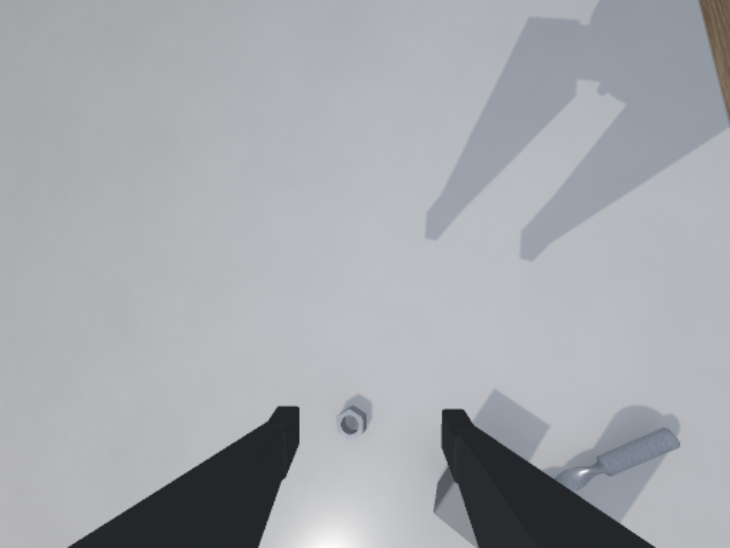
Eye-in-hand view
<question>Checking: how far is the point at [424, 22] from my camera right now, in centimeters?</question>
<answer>23.1 cm.</answer>
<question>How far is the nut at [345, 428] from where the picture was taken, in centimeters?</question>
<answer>21.7 cm.</answer>
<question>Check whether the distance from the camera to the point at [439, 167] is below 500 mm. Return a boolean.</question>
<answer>True</answer>
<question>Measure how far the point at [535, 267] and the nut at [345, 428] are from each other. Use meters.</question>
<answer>0.146 m.</answer>
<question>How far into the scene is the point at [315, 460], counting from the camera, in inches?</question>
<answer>8.9 in.</answer>
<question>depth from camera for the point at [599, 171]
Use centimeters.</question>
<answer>19.7 cm.</answer>
